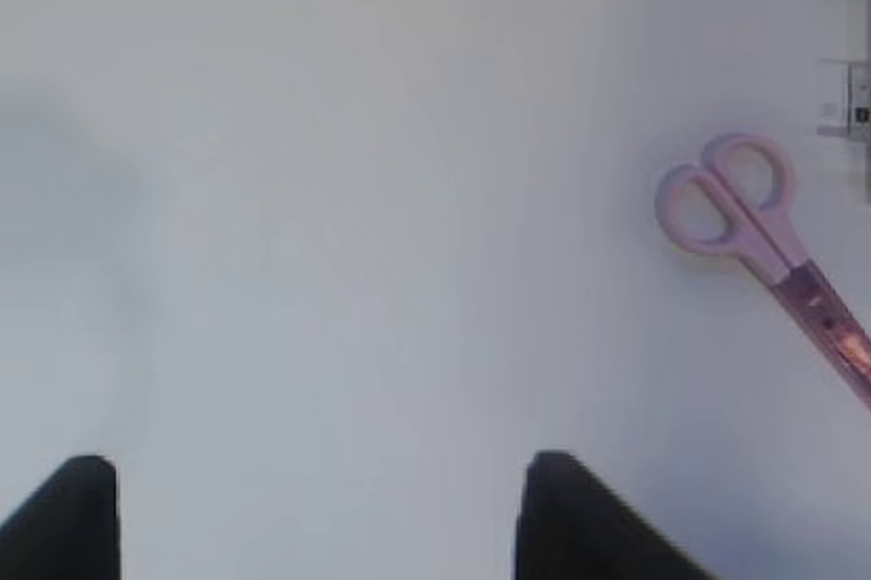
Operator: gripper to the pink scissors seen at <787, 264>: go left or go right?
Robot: Right.
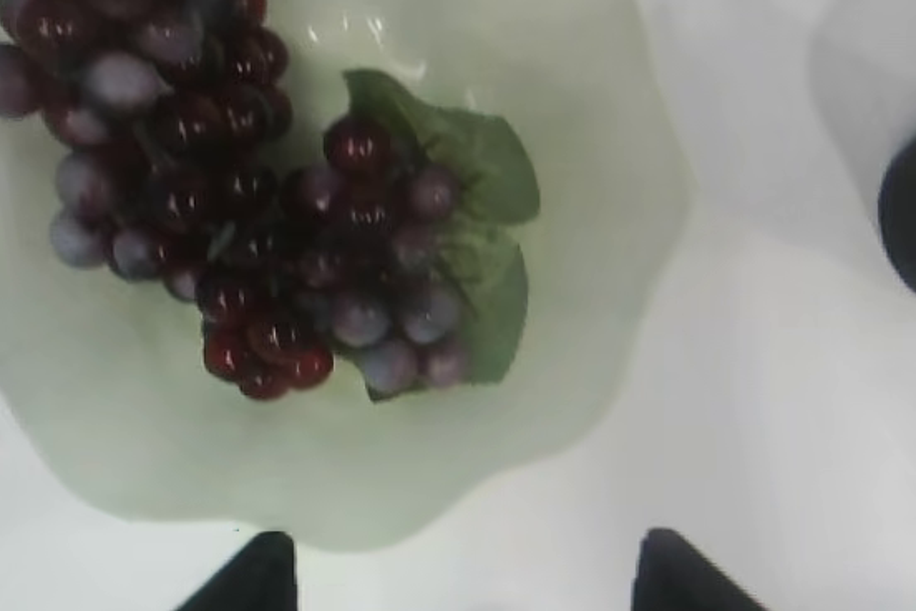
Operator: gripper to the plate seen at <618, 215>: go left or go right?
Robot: Right.
